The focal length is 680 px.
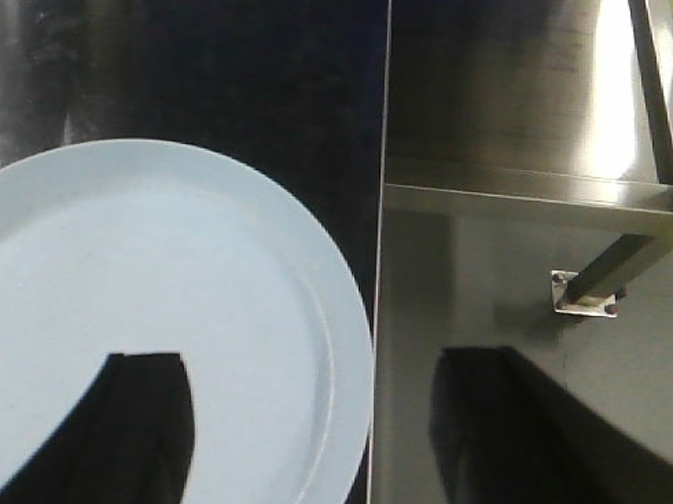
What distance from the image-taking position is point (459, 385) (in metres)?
0.103

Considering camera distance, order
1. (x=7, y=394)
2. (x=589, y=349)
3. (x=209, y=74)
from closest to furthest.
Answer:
(x=7, y=394), (x=209, y=74), (x=589, y=349)

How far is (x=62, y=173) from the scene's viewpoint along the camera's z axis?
273 mm

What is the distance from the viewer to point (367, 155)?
31.4cm

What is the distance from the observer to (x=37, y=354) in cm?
26.2

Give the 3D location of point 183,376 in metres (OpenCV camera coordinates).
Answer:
(-0.023, 0.019, 0.106)

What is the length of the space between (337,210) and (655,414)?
1002 millimetres

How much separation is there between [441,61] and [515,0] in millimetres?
165

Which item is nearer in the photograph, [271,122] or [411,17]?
[271,122]

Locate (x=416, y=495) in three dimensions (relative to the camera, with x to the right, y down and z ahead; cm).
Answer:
(11.6, 35.4, 103.4)

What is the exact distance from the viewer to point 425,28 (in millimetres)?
933

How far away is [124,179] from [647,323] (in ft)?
3.640

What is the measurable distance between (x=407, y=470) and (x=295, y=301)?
2.754 ft

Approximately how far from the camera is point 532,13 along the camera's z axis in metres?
0.960

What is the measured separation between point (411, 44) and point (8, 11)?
2.159 feet

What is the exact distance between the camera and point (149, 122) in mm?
312

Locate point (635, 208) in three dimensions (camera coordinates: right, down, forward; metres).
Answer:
(0.336, -0.050, 0.799)

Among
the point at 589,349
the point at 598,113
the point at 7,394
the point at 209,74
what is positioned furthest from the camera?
the point at 589,349

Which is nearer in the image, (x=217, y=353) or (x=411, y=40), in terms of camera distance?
(x=217, y=353)

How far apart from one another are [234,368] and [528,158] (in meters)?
0.653

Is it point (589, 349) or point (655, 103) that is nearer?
point (655, 103)

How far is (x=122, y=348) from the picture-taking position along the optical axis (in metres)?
0.267

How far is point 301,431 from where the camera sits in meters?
0.258
